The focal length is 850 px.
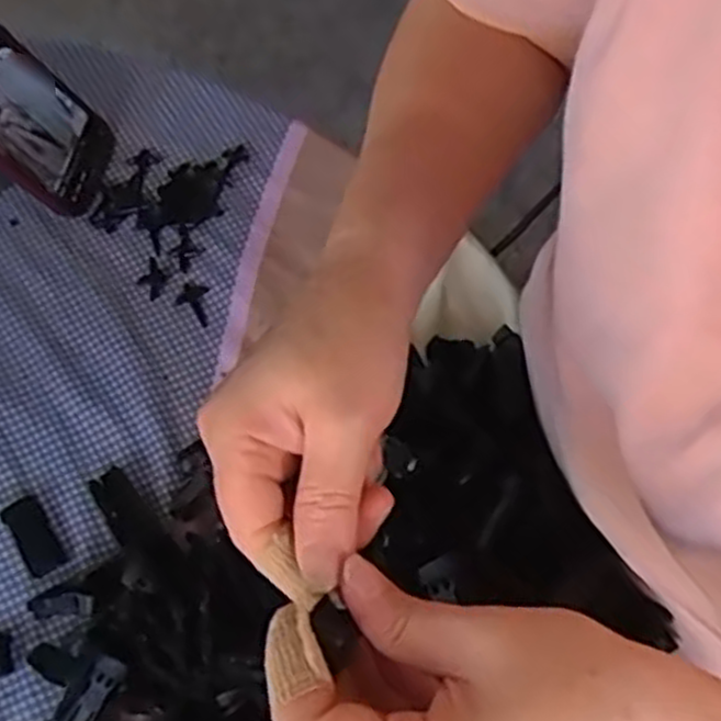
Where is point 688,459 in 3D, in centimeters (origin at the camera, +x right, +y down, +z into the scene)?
(9.4, 2.8, 24.6)

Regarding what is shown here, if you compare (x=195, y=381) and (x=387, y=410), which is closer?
(x=387, y=410)

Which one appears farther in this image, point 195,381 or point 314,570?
point 195,381

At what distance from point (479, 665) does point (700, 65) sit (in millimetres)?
164

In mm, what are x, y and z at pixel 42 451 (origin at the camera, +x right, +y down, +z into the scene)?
(-192, 55, 515)

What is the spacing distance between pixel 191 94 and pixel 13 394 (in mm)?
242

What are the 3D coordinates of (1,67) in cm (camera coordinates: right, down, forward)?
(-22.2, -18.1, 52.2)

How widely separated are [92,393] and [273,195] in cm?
17.8

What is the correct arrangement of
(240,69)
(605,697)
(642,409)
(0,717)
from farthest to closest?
(240,69), (0,717), (642,409), (605,697)

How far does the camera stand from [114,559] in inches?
18.51

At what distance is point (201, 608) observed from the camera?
0.42 meters

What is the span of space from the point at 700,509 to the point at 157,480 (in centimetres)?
33.5

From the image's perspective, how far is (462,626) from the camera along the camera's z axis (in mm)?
243

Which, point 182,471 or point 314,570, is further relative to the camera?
point 182,471

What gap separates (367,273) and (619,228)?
0.08 meters

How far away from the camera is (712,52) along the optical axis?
0.662 feet

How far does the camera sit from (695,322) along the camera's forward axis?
0.766ft

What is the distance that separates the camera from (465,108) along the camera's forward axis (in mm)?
336

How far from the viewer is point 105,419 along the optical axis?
52.2 centimetres

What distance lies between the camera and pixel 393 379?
0.907 feet

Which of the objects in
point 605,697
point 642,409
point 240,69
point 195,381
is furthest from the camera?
point 240,69

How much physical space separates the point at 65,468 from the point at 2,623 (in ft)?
0.30

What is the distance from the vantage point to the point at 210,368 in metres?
0.54
